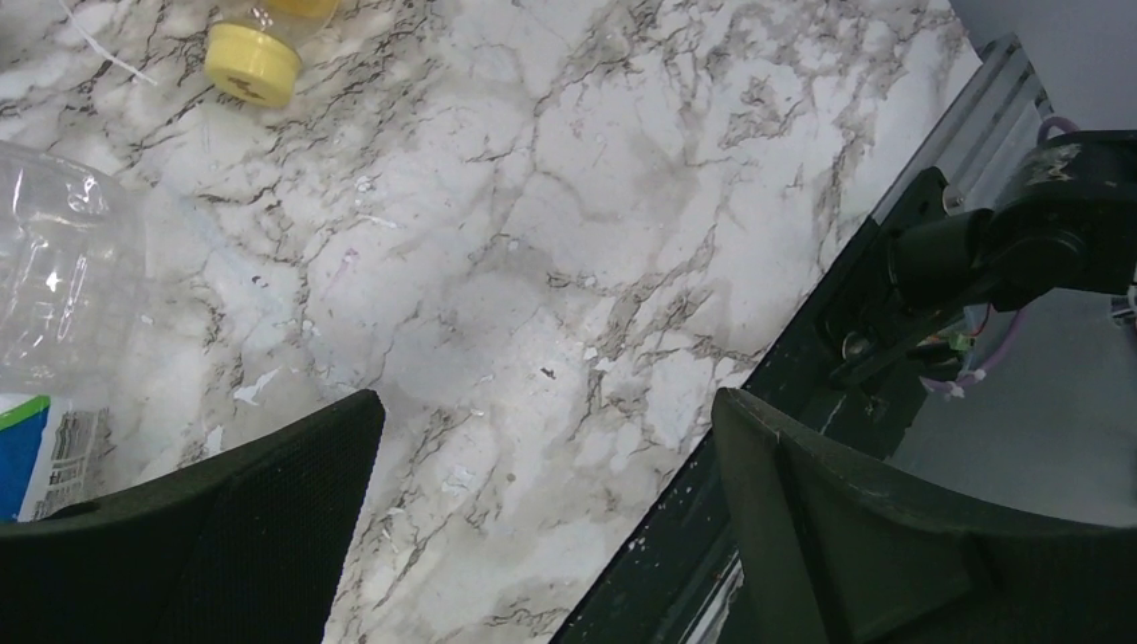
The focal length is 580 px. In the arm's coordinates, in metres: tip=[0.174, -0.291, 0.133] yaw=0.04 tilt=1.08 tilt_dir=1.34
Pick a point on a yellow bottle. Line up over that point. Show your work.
Yellow bottle: at (258, 34)
Spot straight below the gripper: (425, 406)
Error right in the picture: about -0.076 m
Error up in the picture: about 0.133 m
Picture right, in the arm's axes = (cos(yaw), sin(yaw)) = (cos(0.04), sin(0.04)) = (0.999, 0.040)
Picture up, in the arm's axes = (-sin(yaw), cos(yaw)) = (-0.040, 0.999)
Move = error right * picture right + error up * picture up = -0.076 * (0.999, 0.040) + 0.133 * (-0.040, 0.999) = (-0.081, 0.130) m
New position = tip + move = (0.174, -0.291) + (-0.081, 0.130) = (0.093, -0.161) m
Distance to move = sqrt((-0.081)^2 + 0.130^2) = 0.153 m
Lined up already (within 0.02 m)? 0.153 >= 0.02, so no
